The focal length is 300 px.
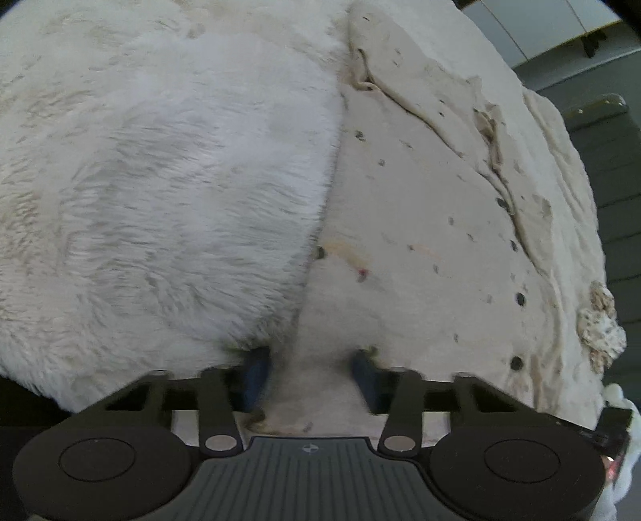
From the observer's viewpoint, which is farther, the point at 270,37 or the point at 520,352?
the point at 520,352

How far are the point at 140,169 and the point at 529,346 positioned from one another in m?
0.41

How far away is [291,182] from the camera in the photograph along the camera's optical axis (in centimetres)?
15.6

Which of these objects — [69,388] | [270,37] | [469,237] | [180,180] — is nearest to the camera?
[69,388]

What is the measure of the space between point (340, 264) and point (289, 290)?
3.5 cm

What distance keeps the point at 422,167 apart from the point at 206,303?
206 millimetres

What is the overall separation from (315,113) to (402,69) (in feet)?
0.60

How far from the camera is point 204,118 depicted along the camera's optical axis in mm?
133

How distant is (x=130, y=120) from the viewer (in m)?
0.11

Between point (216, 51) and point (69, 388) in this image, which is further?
point (216, 51)

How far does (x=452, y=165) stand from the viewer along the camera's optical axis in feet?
0.89

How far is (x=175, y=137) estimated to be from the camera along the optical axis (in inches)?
4.85

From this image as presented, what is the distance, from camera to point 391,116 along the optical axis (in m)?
0.23

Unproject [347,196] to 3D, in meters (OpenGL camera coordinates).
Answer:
(0.020, 0.051, -0.175)

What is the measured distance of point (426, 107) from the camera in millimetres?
272

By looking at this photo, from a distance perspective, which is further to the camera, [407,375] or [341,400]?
[341,400]

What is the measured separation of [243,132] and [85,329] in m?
0.12

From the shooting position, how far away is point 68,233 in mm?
90

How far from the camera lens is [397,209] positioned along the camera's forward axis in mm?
197

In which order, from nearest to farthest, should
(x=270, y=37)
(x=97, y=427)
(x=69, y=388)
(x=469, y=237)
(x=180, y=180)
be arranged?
(x=97, y=427), (x=69, y=388), (x=180, y=180), (x=270, y=37), (x=469, y=237)

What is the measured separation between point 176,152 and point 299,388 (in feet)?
0.42

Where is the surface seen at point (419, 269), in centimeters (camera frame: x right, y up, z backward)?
(7.1, 0.8, -19.5)

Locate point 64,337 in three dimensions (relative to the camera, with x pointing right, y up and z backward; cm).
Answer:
(-9.7, -2.2, -8.5)
